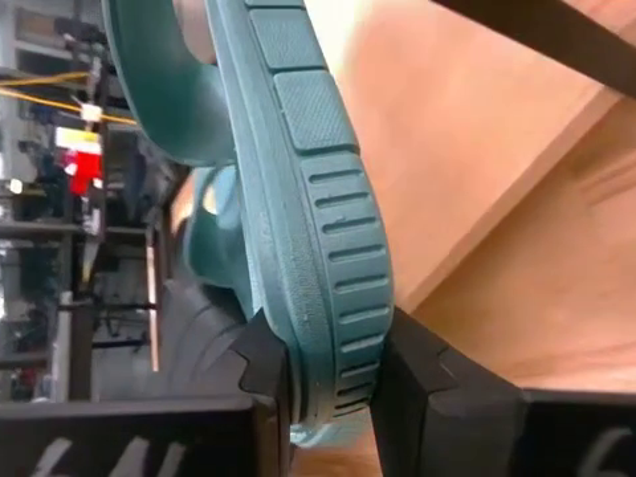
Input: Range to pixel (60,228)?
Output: 137.3 in.
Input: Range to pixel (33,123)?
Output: 139.3 in.
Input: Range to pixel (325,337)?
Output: 3.0 in.
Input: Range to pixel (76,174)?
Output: 94.1 in.
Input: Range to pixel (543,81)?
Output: 6.1 in.
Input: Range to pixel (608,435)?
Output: 1.5 in.
